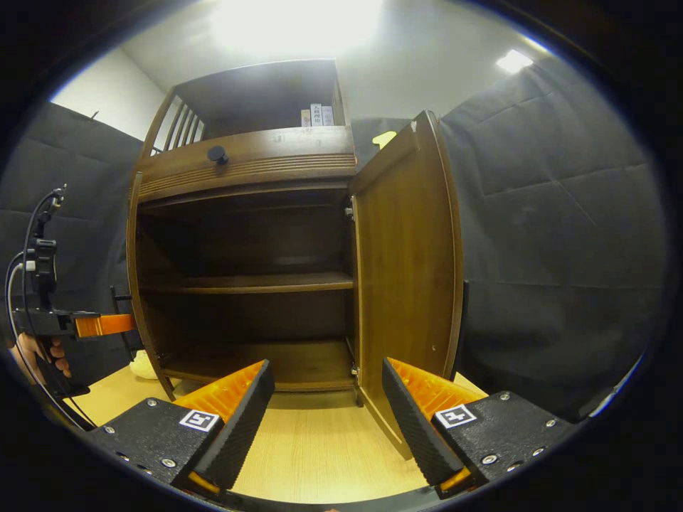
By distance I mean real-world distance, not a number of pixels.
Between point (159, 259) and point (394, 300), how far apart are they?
2.049 ft

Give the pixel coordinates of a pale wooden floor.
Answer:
[324,448]

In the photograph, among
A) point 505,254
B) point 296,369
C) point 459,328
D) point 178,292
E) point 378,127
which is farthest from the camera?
point 378,127

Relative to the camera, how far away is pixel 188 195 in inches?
15.69

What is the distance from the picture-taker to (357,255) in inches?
16.94

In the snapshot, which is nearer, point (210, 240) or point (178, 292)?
point (178, 292)

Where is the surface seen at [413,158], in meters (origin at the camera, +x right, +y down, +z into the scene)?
(0.075, -0.114, 0.209)

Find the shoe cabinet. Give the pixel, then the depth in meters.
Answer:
[246, 284], 0.440 meters

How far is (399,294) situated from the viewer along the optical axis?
27.3cm

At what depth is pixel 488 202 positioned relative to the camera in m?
0.763

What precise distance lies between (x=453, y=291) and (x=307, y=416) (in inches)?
20.99

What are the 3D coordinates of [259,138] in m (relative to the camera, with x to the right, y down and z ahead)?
(-0.174, -0.295, 0.416)

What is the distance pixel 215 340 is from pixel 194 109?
1.040 m

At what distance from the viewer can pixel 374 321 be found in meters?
0.369

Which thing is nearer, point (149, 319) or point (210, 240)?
point (149, 319)

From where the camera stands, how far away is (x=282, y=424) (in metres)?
0.400

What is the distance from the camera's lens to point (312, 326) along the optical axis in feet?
2.643

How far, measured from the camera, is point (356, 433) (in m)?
0.366

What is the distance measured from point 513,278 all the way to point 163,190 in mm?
1078
